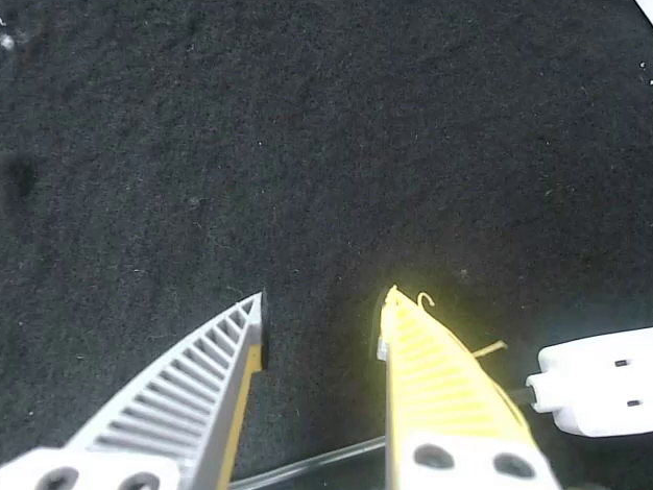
Can you see whether the vacant socket at column 605, row 377 or the spot at column 294, row 201 is farther from the camera?
[a] the vacant socket at column 605, row 377
[b] the spot at column 294, row 201
=> b
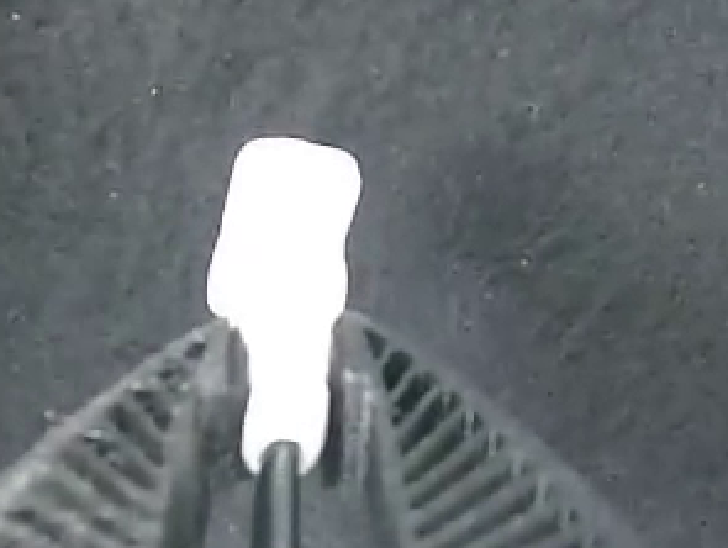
Can you see whether the white two-prong plug at column 282, row 235 or the spot at column 692, row 529 is farther from the camera?
[a] the spot at column 692, row 529
[b] the white two-prong plug at column 282, row 235
=> a
